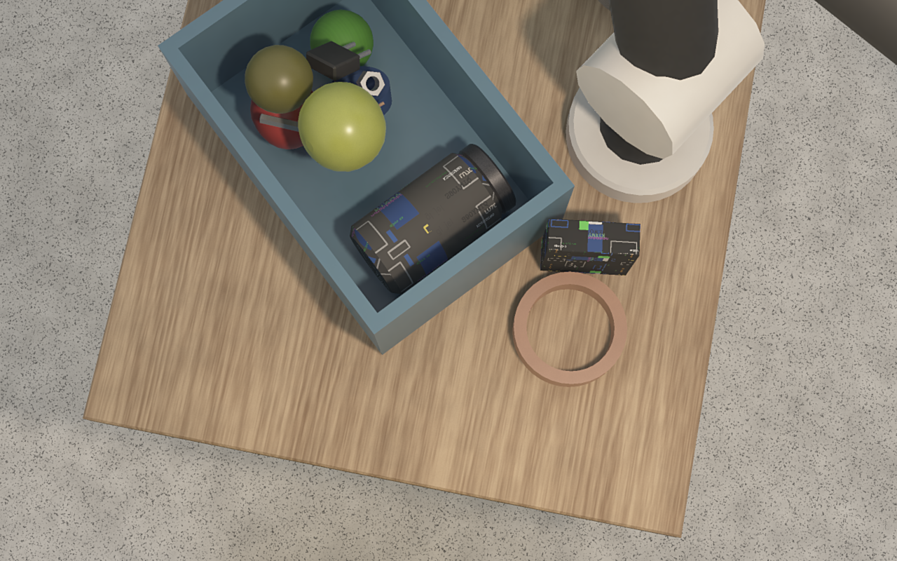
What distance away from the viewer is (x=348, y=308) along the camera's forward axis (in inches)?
42.83

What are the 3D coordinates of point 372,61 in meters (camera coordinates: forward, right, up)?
(1.157, -0.070, 0.201)

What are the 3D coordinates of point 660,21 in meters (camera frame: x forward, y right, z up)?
(0.854, 0.143, 0.175)

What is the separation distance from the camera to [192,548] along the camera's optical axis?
1891 mm

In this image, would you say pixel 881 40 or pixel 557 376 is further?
pixel 557 376

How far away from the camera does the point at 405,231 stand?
1.051 m

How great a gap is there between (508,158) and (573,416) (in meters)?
0.231

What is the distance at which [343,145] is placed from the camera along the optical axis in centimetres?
100.8

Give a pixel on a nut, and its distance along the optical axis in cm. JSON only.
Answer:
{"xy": [376, 78], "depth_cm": 106.7}

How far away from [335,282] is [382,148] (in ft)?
0.622

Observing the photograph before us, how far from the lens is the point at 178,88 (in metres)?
1.155

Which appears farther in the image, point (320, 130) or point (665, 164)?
point (665, 164)

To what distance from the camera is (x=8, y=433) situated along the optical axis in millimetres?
1925

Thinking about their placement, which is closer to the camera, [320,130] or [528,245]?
[320,130]

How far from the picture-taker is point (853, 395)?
1934 millimetres

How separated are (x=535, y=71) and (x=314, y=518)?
3.167ft

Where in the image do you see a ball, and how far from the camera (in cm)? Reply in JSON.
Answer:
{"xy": [279, 79], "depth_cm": 102.9}

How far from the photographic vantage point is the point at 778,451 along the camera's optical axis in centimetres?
191.8

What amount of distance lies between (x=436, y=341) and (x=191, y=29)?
1.101 feet
